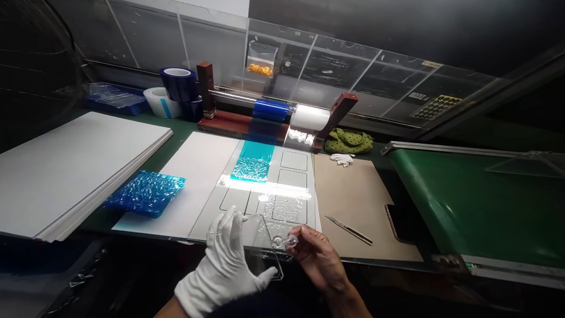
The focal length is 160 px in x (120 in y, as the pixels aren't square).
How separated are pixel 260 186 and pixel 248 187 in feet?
0.141

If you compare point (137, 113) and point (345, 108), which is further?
point (137, 113)

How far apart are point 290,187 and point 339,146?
1.180 ft

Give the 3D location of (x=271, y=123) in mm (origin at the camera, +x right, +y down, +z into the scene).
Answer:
(-46, -200, 678)

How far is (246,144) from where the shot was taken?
2.203 feet

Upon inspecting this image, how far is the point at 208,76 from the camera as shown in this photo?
518 millimetres

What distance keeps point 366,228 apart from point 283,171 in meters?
0.373

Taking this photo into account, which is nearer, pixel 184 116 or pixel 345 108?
pixel 345 108

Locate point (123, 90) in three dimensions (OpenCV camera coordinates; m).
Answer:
(-0.728, -0.415, 0.664)

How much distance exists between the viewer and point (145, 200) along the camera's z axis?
0.415 m

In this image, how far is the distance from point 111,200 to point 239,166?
1.199 feet

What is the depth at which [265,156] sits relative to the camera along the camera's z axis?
26.69 inches

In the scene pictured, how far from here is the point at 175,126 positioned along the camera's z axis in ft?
2.292

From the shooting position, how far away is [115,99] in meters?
0.624

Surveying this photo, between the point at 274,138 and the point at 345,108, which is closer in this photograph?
the point at 345,108

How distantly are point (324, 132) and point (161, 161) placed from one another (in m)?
0.652

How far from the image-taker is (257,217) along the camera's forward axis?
0.523 metres

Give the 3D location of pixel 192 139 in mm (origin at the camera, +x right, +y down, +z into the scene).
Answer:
(-381, -107, 657)

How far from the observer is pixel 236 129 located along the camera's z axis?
68.8 cm

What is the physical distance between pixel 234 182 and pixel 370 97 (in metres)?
0.720

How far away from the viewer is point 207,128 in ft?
2.258
